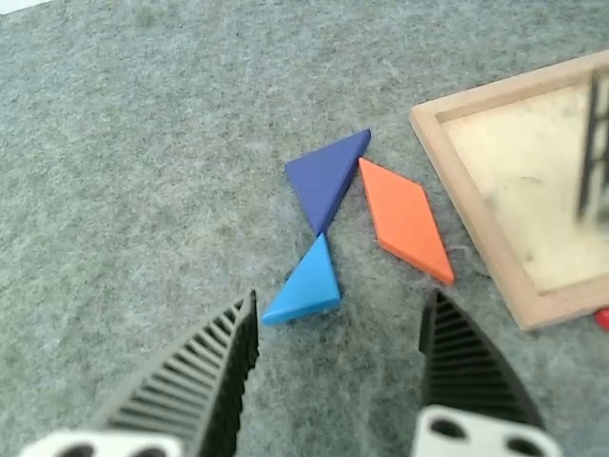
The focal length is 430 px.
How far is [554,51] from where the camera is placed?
23.1cm

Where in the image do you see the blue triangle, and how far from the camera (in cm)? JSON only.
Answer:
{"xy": [306, 287], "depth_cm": 18.0}

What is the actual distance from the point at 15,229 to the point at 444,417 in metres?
0.24

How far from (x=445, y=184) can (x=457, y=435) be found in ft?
0.48

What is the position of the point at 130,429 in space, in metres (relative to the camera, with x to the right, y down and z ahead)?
(-0.030, 0.035, 0.076)

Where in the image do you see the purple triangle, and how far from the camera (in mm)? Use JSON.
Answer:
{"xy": [325, 173], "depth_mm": 212}

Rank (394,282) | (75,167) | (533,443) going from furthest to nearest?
(75,167) → (394,282) → (533,443)

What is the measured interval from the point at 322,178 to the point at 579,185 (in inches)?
4.55

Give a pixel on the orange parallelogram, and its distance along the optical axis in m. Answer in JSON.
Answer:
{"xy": [404, 219], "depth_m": 0.193}

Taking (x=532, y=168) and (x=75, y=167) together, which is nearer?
(x=532, y=168)

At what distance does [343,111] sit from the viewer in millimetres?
239

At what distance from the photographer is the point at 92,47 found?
0.31m

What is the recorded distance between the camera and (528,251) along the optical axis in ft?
0.59

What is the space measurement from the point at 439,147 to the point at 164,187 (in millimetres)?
146

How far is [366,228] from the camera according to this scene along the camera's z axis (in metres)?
0.20

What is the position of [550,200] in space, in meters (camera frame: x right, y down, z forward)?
(0.109, -0.013, 0.191)

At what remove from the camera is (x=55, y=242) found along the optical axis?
228mm

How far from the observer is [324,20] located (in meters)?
0.28

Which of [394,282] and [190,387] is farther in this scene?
[394,282]

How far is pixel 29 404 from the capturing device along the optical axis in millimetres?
187
